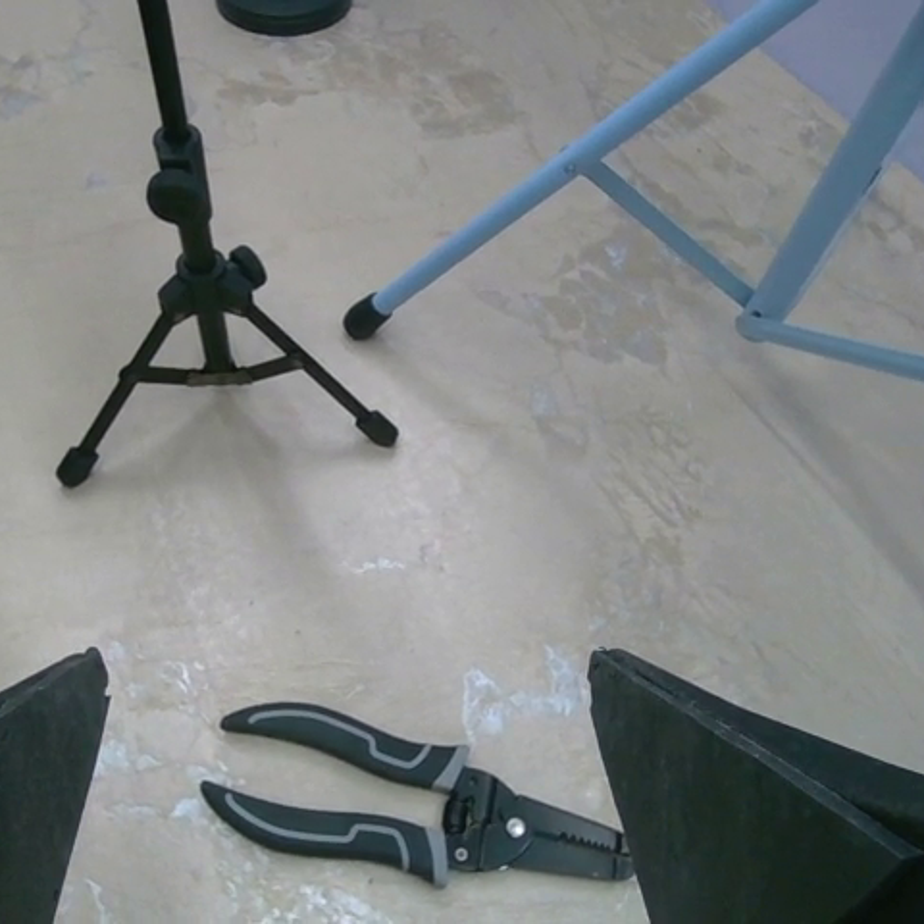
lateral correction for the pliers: right
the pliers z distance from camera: 332 millimetres
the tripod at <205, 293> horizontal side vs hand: left
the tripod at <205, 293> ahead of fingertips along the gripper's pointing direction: 254 millimetres
